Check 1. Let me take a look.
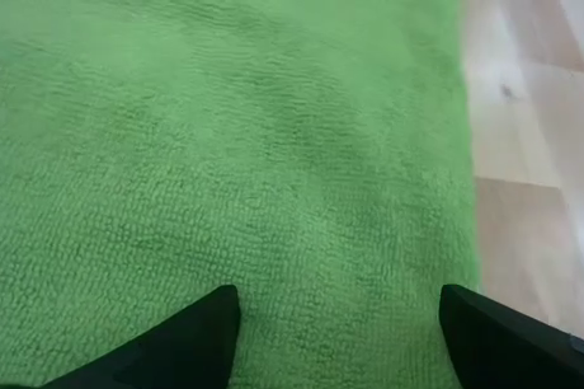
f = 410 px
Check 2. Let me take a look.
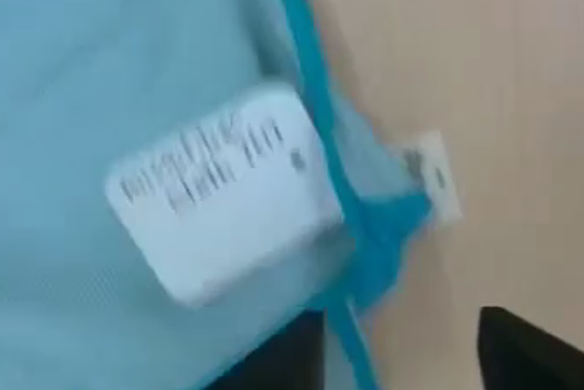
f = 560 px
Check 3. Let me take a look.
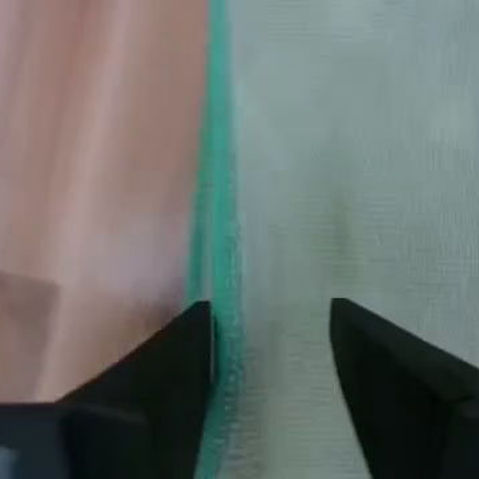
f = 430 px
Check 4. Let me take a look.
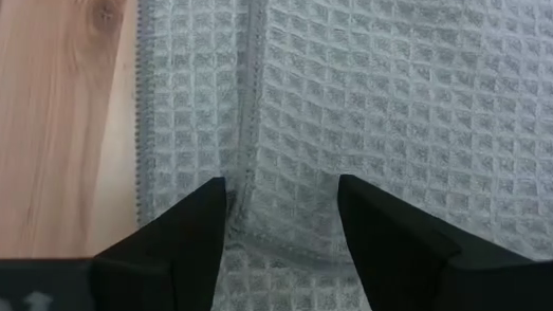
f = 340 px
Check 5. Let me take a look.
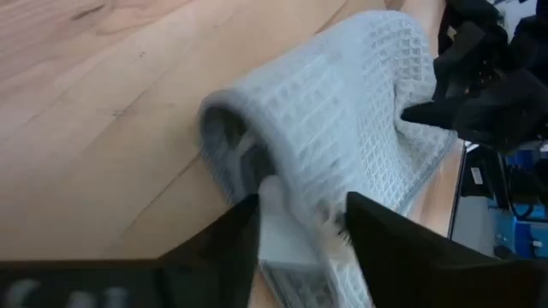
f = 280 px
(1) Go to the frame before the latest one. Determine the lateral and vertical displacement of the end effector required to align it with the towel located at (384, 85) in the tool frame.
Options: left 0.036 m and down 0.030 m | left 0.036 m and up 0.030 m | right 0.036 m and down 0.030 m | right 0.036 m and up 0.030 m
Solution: right 0.036 m and up 0.030 m
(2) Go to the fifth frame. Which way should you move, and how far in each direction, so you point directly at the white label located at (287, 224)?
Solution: left 0.006 m and down 0.012 m
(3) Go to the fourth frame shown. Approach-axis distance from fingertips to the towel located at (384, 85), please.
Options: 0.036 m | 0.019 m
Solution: 0.019 m
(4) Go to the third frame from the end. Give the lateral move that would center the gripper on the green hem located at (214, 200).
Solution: left 0.015 m
